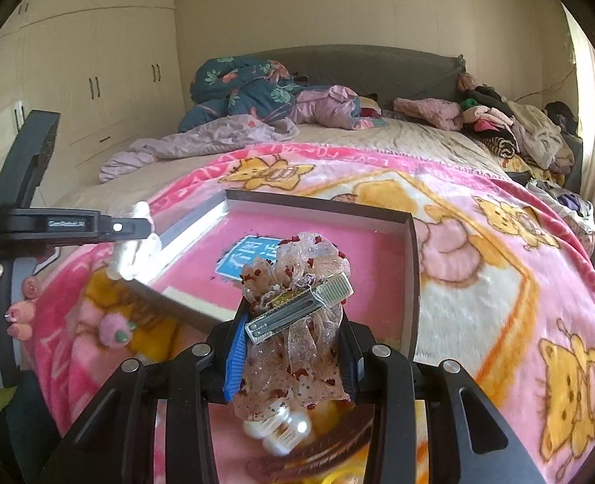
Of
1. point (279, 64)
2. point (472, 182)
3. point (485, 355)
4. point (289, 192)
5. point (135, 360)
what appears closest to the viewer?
point (135, 360)

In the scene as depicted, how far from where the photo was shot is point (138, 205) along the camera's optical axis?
19.1 centimetres

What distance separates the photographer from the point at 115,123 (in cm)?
160.5

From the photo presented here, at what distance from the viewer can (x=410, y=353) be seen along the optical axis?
145 millimetres

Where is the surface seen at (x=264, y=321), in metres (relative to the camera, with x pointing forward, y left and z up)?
(0.098, 0.014, -0.034)

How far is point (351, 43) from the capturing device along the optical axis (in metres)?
1.531

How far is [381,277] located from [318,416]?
6.46 inches

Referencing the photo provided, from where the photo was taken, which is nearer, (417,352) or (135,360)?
(135,360)

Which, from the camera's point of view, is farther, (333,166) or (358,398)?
(333,166)

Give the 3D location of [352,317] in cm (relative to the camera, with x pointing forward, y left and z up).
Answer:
(22.0, -5.2, -7.1)

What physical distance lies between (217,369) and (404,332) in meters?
0.174

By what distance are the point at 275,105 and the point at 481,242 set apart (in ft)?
3.823

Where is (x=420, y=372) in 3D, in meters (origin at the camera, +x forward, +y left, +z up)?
(0.067, -0.043, -0.045)

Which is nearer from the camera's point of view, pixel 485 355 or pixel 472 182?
pixel 485 355

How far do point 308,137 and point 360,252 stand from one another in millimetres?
797

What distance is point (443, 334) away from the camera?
19.3 cm

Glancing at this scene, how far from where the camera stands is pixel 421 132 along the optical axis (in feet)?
3.473

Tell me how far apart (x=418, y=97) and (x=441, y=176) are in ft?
4.725

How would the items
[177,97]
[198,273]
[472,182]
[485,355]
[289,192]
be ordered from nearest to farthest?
[485,355]
[198,273]
[289,192]
[472,182]
[177,97]

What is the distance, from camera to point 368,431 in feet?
0.387

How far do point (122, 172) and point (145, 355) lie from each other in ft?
3.135

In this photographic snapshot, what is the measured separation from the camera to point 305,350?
9.5 cm

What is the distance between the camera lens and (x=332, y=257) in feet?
0.388
